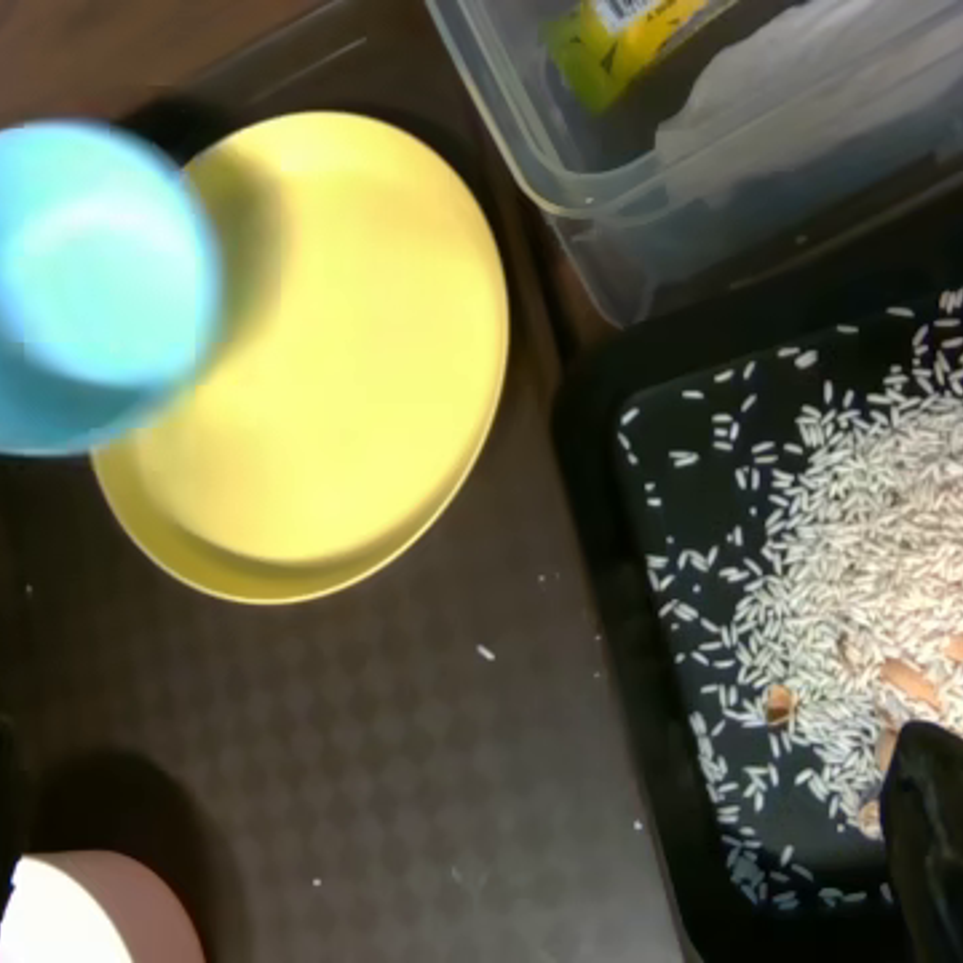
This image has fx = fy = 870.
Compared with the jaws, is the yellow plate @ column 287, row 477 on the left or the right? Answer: Left
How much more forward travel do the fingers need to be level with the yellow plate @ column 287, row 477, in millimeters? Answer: 229 mm
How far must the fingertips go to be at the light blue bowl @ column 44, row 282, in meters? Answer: 0.330 m
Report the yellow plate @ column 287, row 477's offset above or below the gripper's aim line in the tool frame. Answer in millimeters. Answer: 66 mm down
